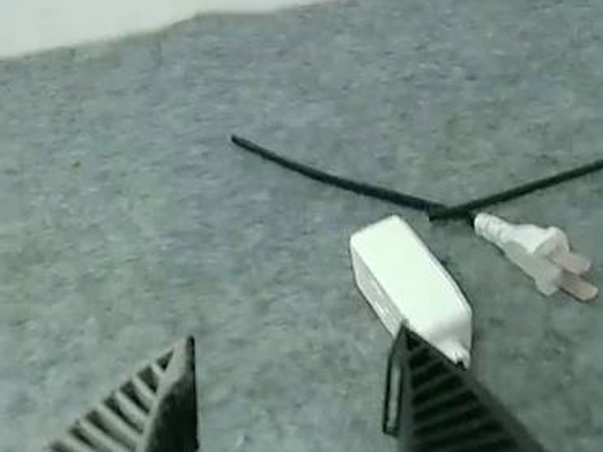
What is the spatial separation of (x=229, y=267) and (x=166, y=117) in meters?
0.121

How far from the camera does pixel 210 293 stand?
0.289 metres

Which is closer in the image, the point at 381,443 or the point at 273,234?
the point at 381,443

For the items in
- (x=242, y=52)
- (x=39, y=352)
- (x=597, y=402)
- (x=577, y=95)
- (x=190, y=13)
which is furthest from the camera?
(x=190, y=13)

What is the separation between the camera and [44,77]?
1.444 feet

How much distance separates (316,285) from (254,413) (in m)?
0.058

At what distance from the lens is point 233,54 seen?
0.416 metres

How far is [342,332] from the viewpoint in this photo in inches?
10.40

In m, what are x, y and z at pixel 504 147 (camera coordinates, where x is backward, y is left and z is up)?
(-0.319, -0.087, 0.034)

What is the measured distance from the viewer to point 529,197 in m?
0.294

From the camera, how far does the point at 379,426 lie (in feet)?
0.770

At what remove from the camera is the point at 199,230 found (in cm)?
31.7

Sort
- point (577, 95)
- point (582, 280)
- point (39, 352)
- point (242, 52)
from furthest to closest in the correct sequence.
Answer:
point (242, 52) → point (577, 95) → point (39, 352) → point (582, 280)

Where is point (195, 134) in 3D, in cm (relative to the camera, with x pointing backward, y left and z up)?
(-36.8, 5.3, 4.6)

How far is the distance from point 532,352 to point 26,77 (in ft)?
1.122

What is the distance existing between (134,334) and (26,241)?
0.289 feet

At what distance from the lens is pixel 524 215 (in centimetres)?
28.8

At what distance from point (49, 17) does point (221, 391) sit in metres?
0.301

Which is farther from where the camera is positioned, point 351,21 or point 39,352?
point 351,21

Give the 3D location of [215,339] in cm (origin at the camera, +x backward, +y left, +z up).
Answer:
(-27.2, 3.2, -4.2)

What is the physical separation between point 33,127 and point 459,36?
0.772ft

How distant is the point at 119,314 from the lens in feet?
0.950

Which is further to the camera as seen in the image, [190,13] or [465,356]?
[190,13]
